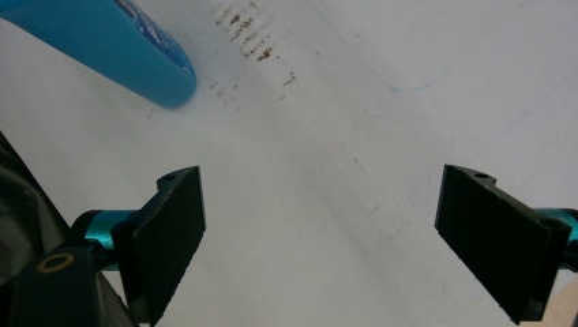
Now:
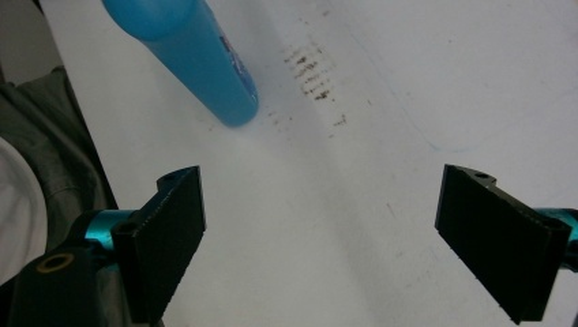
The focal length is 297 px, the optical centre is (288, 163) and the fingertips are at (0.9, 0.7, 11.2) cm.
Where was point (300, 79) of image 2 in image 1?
[237, 41]
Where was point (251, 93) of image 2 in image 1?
[184, 67]
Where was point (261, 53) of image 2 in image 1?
[188, 19]
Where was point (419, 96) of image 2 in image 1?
[369, 36]
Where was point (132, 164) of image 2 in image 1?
[71, 171]
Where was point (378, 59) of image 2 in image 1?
[318, 2]
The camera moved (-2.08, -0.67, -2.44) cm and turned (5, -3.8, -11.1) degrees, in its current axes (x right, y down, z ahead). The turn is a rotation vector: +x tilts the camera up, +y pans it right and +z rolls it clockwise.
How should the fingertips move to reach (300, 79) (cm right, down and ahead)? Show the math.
Match in image 1: (237, 41)
Lens distortion: small
With the camera's turn undone = (237, 41) rotated by (-5, 3.8, 11.1) degrees = (279, 66)
Shift in x = 279 - 300 = -21 px
Pixels from centre = 279 - 288 = -9 px
Depth = (focal length × move right - pixels from centre × move ahead) / shift = (297 × (-2.08) - (-9) × (-2.44)) / (-21) = (-617.76 - 21.96) / (-21) = -639.72 / (-21) = 30.5 cm
Right of the camera = (x - centre x) × depth / focal length = (300 - 288) × 30.5 / 297 = 1.2 cm
Down from the camera = (y - centre y) × depth / focal length = (79 - 163) × 30.5 / 297 = -8.6 cm
From the fingertips = (right, down, depth) - fingertips = (1.2, -8.6, 30.5) - (0.9, 0.7, 11.2) = (0.3, -9.3, 19.3) cm
Between the fingers? no
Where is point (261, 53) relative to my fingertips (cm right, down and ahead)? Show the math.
Match in image 1: (188, 19)
Lens distortion: small
With the camera's turn undone = (188, 19) rotated by (-5, 3.8, 11.1) degrees = (238, 38)
Shift in x = 238 - 261 = -23 px
Pixels from centre = 238 - 288 = -50 px
Depth = (focal length × move right - pixels from centre × move ahead) / shift = (297 × (-2.08) - (-50) × (-2.44)) / (-23) = (-617.76 - 122) / (-23) = -739.76 / (-23) = 32.2 cm
Right of the camera = (x - centre x) × depth / focal length = (261 - 288) × 32.2 / 297 = -2.9 cm
Down from the camera = (y - centre y) × depth / focal length = (53 - 163) × 32.2 / 297 = -11.9 cm
From the fingertips = (right, down, depth) - fingertips = (-2.9, -11.9, 32.2) - (0.9, 0.7, 11.2) = (-3.8, -12.6, 21.0) cm
Between the fingers? no
